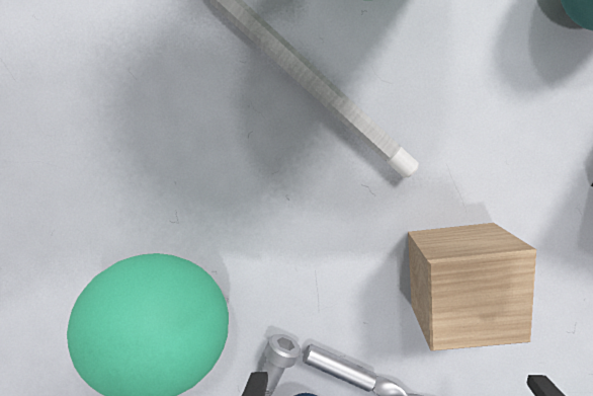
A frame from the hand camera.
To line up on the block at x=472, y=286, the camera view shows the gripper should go up.
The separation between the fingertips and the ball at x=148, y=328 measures 94 mm.
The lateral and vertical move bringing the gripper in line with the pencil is 29 mm to the left and 98 mm up.
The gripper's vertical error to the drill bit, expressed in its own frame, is 55 mm down.
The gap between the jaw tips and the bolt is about 83 mm.
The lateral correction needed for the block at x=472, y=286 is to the right.
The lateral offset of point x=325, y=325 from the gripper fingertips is 26 mm to the left.
